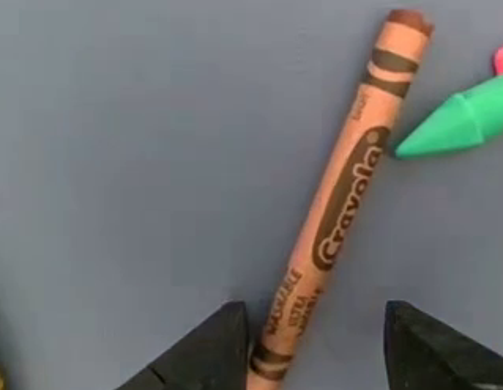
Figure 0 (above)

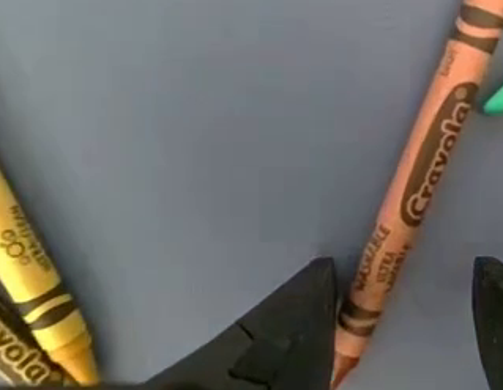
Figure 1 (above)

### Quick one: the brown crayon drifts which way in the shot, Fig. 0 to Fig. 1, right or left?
right

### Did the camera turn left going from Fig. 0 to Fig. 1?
yes

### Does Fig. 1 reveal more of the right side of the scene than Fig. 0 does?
no

